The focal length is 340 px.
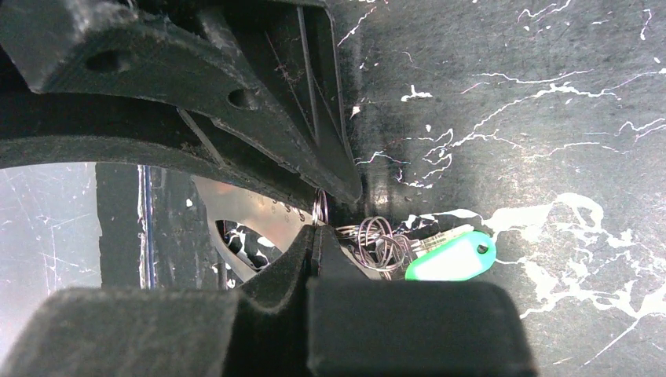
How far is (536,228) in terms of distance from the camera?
0.545 feet

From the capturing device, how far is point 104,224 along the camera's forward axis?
277 mm

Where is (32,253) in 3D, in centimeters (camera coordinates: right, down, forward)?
(-28.3, 5.8, 31.6)

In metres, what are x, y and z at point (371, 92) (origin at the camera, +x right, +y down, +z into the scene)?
(0.022, -0.057, 0.195)

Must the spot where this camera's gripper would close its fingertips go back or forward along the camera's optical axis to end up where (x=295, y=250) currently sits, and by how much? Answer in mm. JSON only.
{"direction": "back", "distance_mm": 38}

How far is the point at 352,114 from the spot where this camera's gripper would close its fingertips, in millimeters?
82

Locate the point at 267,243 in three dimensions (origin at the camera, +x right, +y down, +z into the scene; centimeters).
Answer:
(-4.3, 3.4, 22.2)

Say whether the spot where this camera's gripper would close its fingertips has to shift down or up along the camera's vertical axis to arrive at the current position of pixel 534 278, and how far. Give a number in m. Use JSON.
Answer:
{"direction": "down", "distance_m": 0.025}

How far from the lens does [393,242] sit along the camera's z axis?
0.627 feet

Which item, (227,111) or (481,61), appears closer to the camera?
(227,111)

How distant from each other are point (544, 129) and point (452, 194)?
53 mm

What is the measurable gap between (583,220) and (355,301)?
6.75 inches

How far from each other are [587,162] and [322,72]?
13.0 cm

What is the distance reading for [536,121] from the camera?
0.542 feet

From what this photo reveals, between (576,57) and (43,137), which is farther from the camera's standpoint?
(576,57)

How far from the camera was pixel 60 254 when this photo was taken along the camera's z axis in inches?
11.80

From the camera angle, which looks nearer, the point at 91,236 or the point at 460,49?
the point at 460,49

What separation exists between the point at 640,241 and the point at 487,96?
9.5 cm

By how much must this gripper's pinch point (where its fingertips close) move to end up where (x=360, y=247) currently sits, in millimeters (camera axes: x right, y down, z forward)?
(23, 14, 47)

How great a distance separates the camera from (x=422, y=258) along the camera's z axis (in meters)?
0.177

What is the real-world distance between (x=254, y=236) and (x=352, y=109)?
0.339ft

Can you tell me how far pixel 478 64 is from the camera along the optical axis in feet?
0.570

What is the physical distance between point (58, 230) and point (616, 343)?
0.404 metres

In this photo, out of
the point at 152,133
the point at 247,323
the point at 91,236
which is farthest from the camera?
the point at 91,236

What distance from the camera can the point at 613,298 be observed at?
0.156 meters

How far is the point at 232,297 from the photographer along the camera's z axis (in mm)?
35

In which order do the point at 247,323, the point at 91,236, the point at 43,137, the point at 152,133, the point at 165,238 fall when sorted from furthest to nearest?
1. the point at 91,236
2. the point at 165,238
3. the point at 152,133
4. the point at 43,137
5. the point at 247,323
